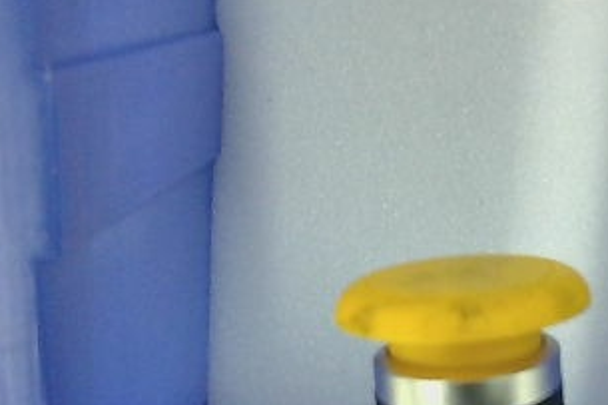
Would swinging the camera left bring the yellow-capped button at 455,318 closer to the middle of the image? no
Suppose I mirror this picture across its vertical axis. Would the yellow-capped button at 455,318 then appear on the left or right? left
